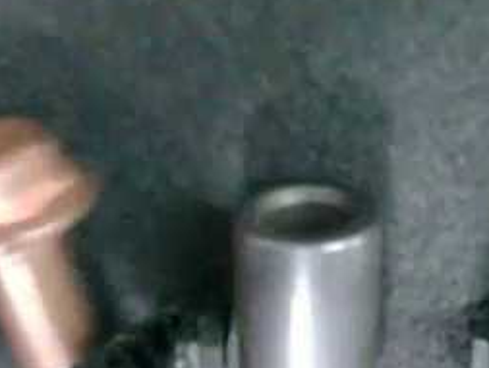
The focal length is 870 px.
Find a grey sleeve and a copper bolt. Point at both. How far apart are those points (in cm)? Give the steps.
Grey sleeve: pixel (308, 330), depth ≈ 10.5 cm
Copper bolt: pixel (10, 214), depth ≈ 10.5 cm
Difference across the image ≈ 3.8 cm
Depth difference = 10.5 - 10.5 = 0.0 cm
Total distance = sqrt(difference across the image^2 + depth difference^2) = sqrt(3.8^2 + 0.0^2) = 3.8 cm
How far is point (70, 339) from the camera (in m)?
0.116
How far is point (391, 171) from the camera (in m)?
0.106
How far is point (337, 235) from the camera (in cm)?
10.2
